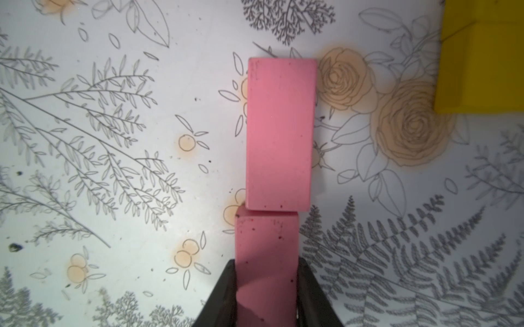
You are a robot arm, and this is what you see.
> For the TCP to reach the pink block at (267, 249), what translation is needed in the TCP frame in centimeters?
0.1 cm to the right, 2.0 cm up, 0.5 cm back.
